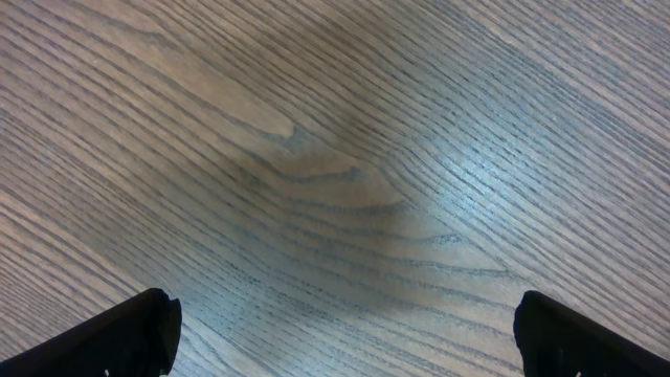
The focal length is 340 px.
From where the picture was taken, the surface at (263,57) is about 17 cm away.
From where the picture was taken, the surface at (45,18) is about 18 cm away.
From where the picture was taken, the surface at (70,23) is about 18 cm away.
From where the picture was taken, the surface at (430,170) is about 17 cm away.
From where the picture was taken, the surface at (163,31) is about 17 cm away.
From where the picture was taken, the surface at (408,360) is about 19 cm away.
